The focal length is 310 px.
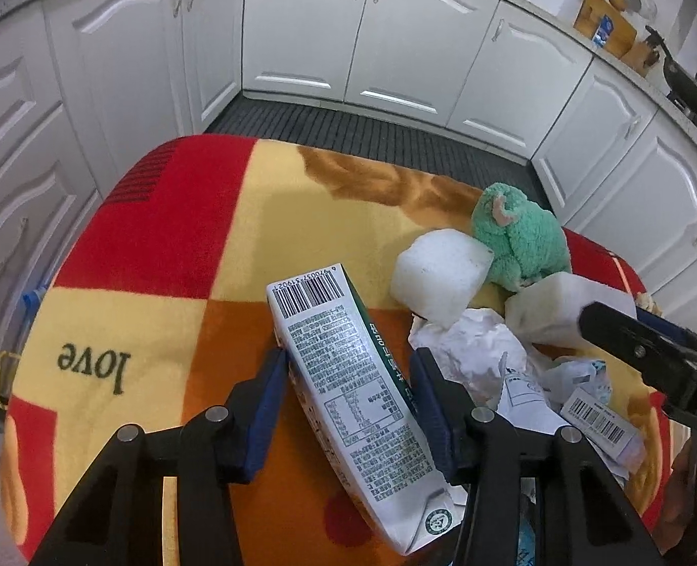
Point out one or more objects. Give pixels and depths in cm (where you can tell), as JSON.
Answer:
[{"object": "small barcoded box", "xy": [600, 424]}, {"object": "green plush toy", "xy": [519, 239], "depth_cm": 15.8}, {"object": "plastic wrapper", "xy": [580, 376], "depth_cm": 13.1}]

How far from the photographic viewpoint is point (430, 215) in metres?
0.23

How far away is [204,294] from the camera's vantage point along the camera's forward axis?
16.4cm

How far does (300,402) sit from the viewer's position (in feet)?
0.45

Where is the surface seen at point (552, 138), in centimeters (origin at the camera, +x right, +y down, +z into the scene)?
(91.1, -64.5, 106.2)

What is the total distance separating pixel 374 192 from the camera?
0.743ft

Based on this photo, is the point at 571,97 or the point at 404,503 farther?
the point at 571,97

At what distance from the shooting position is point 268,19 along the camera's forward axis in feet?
2.74

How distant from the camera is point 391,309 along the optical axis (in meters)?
0.18

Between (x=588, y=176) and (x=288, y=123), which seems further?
(x=288, y=123)

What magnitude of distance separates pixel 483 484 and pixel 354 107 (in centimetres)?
137.6

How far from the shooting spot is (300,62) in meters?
1.01

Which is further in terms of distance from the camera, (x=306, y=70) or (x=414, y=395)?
(x=306, y=70)

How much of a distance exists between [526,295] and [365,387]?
0.12 meters

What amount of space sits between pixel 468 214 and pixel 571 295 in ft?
0.39

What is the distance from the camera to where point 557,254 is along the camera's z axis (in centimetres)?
18.1

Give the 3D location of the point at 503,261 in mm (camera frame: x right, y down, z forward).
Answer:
(93, -13, 171)

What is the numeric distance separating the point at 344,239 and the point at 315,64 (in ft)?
3.87
